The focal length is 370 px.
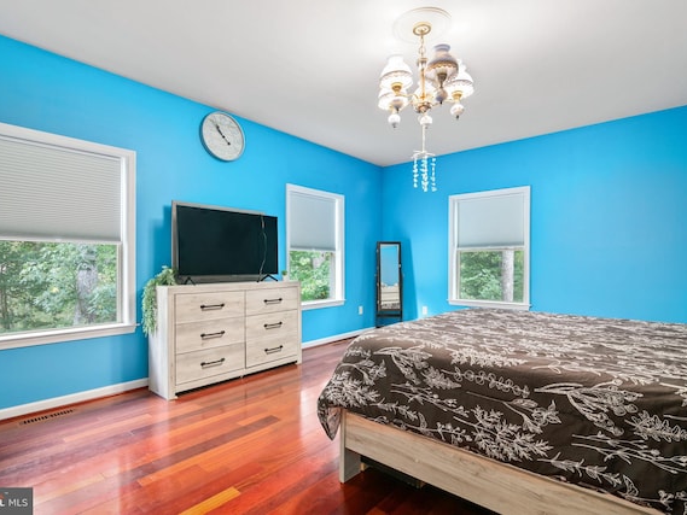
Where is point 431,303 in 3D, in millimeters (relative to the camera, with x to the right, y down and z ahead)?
(1237, 645, 5196)

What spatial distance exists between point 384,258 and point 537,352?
390 centimetres

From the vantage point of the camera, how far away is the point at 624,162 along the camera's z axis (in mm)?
3829

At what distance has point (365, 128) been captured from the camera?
4115mm

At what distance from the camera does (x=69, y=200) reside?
107 inches

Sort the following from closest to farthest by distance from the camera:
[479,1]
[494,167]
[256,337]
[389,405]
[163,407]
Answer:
[389,405]
[479,1]
[163,407]
[256,337]
[494,167]

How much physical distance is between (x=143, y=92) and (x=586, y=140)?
4436 millimetres

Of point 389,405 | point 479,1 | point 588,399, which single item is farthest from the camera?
point 479,1

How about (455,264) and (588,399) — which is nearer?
(588,399)

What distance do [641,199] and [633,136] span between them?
64cm

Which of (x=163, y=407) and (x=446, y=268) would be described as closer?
(x=163, y=407)

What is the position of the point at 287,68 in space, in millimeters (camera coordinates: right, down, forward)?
(-427, -1454, 2807)

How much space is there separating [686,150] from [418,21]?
309 cm

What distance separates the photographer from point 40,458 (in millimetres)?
1980

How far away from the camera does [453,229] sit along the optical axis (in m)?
5.02

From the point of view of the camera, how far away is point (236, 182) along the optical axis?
3.76m

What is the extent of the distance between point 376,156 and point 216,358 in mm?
3469

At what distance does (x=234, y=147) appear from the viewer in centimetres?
373

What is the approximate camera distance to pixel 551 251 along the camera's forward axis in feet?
14.0

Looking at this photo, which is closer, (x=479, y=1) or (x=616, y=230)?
(x=479, y=1)

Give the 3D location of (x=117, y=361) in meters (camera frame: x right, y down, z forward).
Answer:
(-1.85, 0.85, 2.96)

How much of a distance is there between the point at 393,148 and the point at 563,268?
2494 mm

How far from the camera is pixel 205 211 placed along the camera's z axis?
10.9 feet
